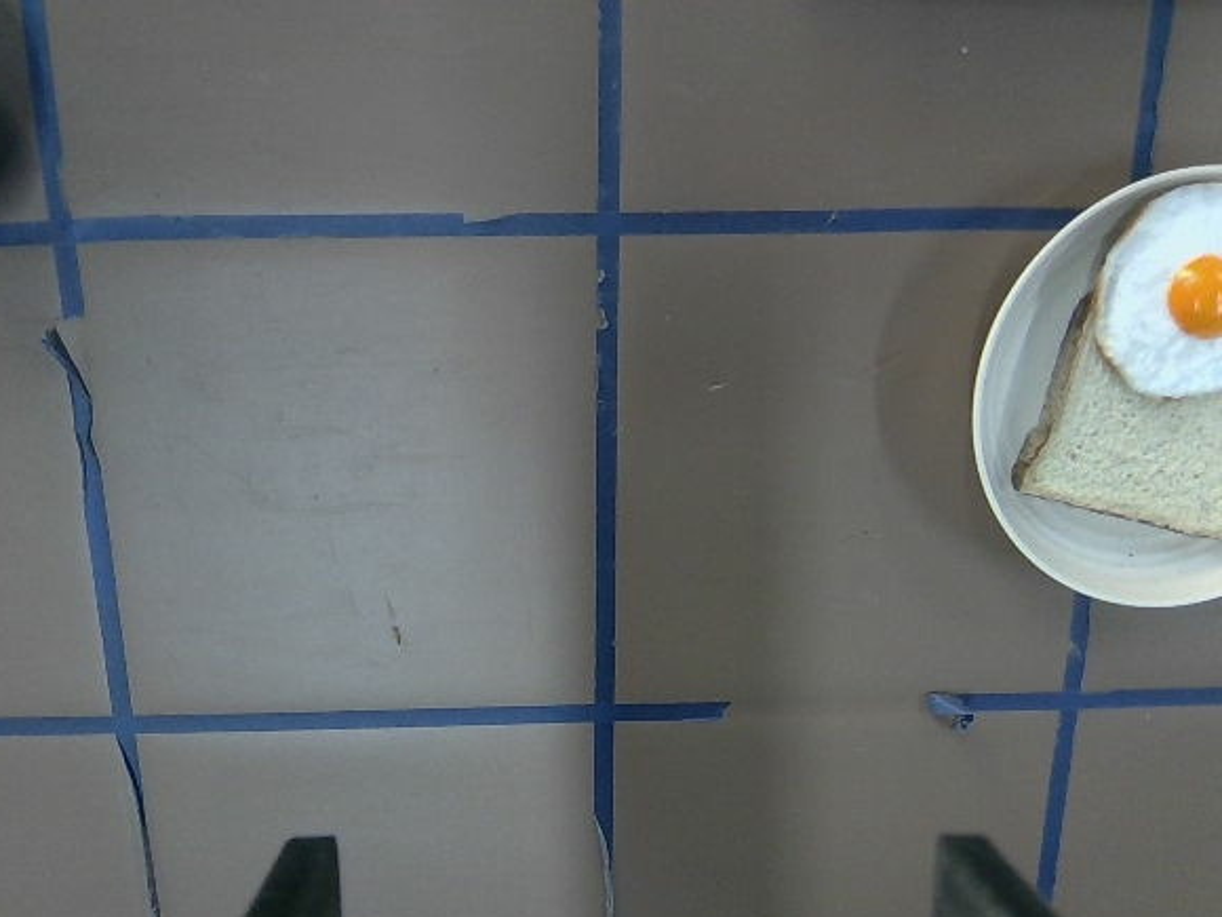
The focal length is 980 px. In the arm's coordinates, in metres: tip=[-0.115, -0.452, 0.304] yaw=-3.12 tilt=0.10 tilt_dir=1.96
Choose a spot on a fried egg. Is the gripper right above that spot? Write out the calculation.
Fried egg: pixel (1159, 294)
Spot straight below the gripper: (558, 495)
Error right in the image ≈ 0.262 m
Error up in the image ≈ 0.087 m
Image right, in the arm's axes = (cos(yaw), sin(yaw)) = (cos(-3.12), sin(-3.12)) = (-1.000, -0.022)
Image up, in the arm's axes = (-sin(yaw), cos(yaw)) = (0.022, -1.000)
Move = error right × image right + error up × image up = 0.262 × (-1.000, -0.022) + 0.087 × (0.022, -1.000) = (-0.260, -0.093) m
Target = tip + move = (-0.115, -0.452) + (-0.260, -0.093) = (-0.375, -0.545) m
Distance to move = √((-0.260)² + (-0.093)²) = 0.276 m
Lined up (within 0.02 m)? 0.276 ≥ 0.02, so no
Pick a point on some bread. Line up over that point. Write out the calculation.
Bread: pixel (1117, 452)
Spot straight below the gripper: (558, 495)
Error right in the image ≈ 0.257 m
Error up in the image ≈ 0.016 m
Image right, in the arm's axes = (cos(yaw), sin(yaw)) = (cos(-3.12), sin(-3.12)) = (-1.000, -0.022)
Image up, in the arm's axes = (-sin(yaw), cos(yaw)) = (0.022, -1.000)
Move = error right × image right + error up × image up = 0.257 × (-1.000, -0.022) + 0.016 × (0.022, -1.000) = (-0.257, -0.022) m
Target = tip + move = (-0.115, -0.452) + (-0.257, -0.022) = (-0.372, -0.474) m
Distance to move = √((-0.257)² + (-0.022)²) = 0.258 m
Lined up to begin with (within 0.02 m)? 0.258 ≥ 0.02, so no
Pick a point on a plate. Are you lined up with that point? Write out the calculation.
Plate: pixel (1117, 559)
Spot straight below the gripper: (558, 495)
Error right in the image ≈ 0.269 m
Error up in the image ≈ -0.038 m
Image right, in the arm's axes = (cos(yaw), sin(yaw)) = (cos(-3.12), sin(-3.12)) = (-1.000, -0.022)
Image up, in the arm's axes = (-sin(yaw), cos(yaw)) = (0.022, -1.000)
Move = error right × image right + error up × image up = 0.269 × (-1.000, -0.022) + (-0.038) × (0.022, -1.000) = (-0.270, 0.032) m
Target = tip + move = (-0.115, -0.452) + (-0.270, 0.032) = (-0.385, -0.420) m
Distance to move = √((-0.270)² + 0.032²) = 0.272 m
Lined up (within 0.02 m)? 0.272 ≥ 0.02, so no
